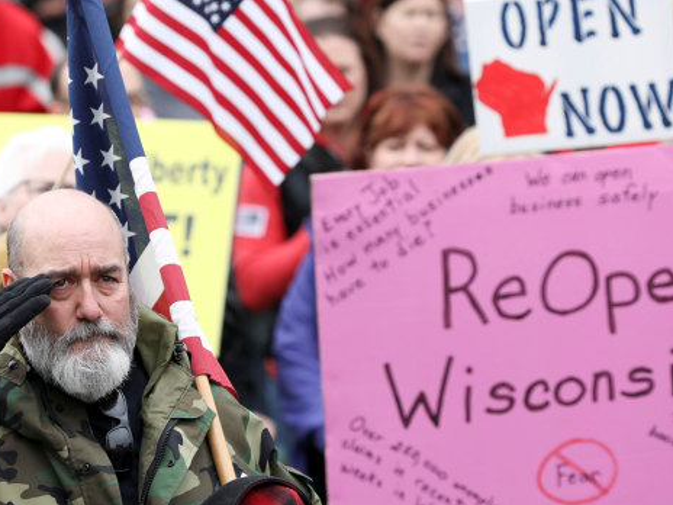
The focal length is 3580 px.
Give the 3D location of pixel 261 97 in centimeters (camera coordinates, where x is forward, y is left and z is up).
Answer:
(1061, 22, 46)

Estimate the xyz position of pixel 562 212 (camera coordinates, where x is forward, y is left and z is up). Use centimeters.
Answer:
(836, -53, 9)

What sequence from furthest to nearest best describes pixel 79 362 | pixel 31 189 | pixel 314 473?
pixel 314 473, pixel 31 189, pixel 79 362

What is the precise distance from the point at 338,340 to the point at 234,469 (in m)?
0.75

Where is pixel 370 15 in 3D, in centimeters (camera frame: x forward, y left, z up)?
(1672, -16, 111)

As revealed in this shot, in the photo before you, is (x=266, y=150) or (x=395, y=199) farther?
(x=266, y=150)

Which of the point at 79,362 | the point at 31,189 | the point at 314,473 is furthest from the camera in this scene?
the point at 314,473

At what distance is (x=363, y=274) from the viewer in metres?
8.20

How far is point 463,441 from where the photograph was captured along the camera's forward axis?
822 centimetres

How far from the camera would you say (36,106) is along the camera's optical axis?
14629 mm

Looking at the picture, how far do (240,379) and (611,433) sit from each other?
5395 millimetres

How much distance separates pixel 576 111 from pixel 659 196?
1.33 ft

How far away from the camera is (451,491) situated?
26.8 feet

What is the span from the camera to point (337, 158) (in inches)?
546

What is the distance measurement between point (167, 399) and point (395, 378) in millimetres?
920

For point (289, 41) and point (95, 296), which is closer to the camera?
point (95, 296)

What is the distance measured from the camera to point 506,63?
8.74 metres

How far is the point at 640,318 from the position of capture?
836 cm

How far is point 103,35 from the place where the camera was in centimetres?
871

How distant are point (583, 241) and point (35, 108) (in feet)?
21.5

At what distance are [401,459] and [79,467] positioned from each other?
52.6 inches

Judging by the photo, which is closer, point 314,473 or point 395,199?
point 395,199

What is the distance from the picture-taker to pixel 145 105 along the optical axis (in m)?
14.8
